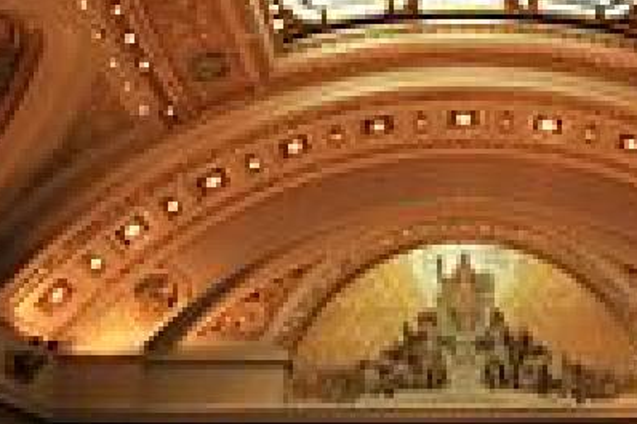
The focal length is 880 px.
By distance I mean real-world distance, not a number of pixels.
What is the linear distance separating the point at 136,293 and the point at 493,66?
817 centimetres

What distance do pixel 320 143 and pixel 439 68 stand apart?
8.68ft

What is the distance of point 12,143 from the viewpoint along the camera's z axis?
1456cm

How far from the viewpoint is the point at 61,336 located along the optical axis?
697 inches

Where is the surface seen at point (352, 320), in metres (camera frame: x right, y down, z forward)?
(0.73, 2.21, 17.96)

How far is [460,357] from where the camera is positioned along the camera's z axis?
1709 centimetres

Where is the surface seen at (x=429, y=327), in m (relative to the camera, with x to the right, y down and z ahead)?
(2.26, 2.33, 17.57)

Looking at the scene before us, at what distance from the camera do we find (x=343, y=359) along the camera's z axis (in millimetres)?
17611

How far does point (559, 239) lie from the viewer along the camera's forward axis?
57.7 feet

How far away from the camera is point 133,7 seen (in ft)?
43.6

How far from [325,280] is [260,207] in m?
1.97

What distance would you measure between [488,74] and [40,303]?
355 inches

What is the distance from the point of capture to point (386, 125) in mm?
16759

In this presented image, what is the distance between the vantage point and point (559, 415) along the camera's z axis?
1594 centimetres

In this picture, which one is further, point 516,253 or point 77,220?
point 516,253

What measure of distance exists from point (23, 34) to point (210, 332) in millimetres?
7032

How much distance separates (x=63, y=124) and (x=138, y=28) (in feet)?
7.14

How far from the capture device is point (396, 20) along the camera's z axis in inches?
628

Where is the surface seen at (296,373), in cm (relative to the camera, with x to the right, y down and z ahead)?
(-38, 318, 1753)
